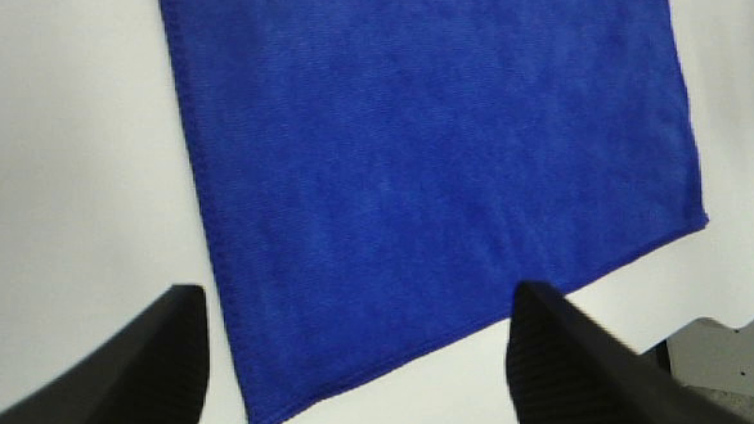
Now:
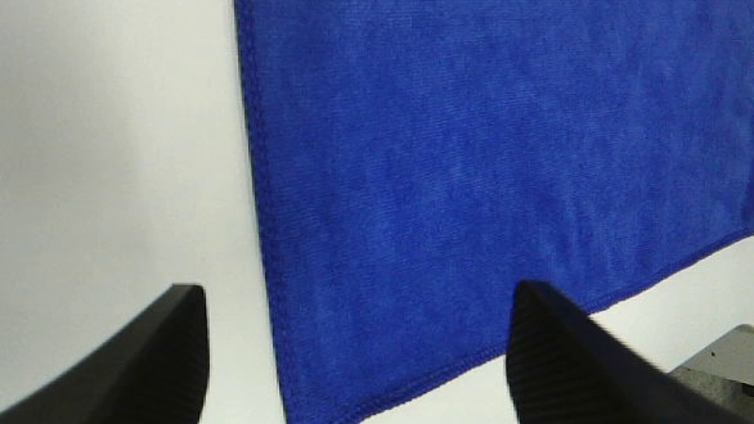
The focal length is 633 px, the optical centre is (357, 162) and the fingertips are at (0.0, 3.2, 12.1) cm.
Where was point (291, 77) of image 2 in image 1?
[224, 116]
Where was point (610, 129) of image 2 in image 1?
[531, 142]
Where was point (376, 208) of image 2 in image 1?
[312, 221]
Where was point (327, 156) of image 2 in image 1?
[262, 179]
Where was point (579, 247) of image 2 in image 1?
[513, 248]
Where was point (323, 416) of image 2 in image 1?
[278, 401]
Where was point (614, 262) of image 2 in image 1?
[551, 261]
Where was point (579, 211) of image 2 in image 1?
[509, 216]
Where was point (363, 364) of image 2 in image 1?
[312, 355]
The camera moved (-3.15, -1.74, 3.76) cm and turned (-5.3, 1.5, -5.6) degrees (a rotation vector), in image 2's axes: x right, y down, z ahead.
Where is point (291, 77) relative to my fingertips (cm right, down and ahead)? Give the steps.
Same point in image 1: (224, 116)
Lens distortion: small
Without the rotation = (224, 116) rotated by (5.3, -1.5, 5.6) degrees = (213, 42)
Shift in x = 213 - 291 = -78 px
Pixels from centre = 213 - 357 = -144 px
Depth = (focal length * move right - pixels from centre * move ahead) / shift = (633 * (-3.15) - (-144) * 3.76) / (-78) = (-1993.95 - (-541.44)) / (-78) = -1452.51 / (-78) = 18.6 cm
Right of the camera = (x - centre x) * depth / focal length = (291 - 357) * 18.6 / 633 = -1.9 cm
Down from the camera = (y - centre y) * depth / focal length = (77 - 162) * 18.6 / 633 = -2.5 cm
Offset = (right, down, depth) - fingertips = (-1.9, -2.5, 18.6) - (0.0, 3.2, 12.1) = (-1.9, -5.7, 6.5) cm
Would closing now pinch that exact spot? no
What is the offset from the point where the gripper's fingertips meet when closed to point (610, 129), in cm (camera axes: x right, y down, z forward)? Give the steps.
Same point in image 1: (531, 142)
Lens distortion: small
Without the rotation = (531, 142) rotated by (5.3, -1.5, 5.6) degrees = (518, 100)
Shift in x = 518 - 610 = -92 px
Pixels from centre = 518 - 357 = 161 px
Depth = (focal length * move right - pixels from centre * move ahead) / shift = (633 * (-3.15) - 161 * 3.76) / (-92) = (-1993.95 - 605.36) / (-92) = -2599.31 / (-92) = 28.3 cm
Right of the camera = (x - centre x) * depth / focal length = (610 - 357) * 28.3 / 633 = 11.3 cm
Down from the camera = (y - centre y) * depth / focal length = (129 - 162) * 28.3 / 633 = -1.5 cm
Offset = (right, down, depth) - fingertips = (11.3, -1.5, 28.3) - (0.0, 3.2, 12.1) = (11.3, -4.7, 16.2) cm
Would closing now pinch that exact spot? no
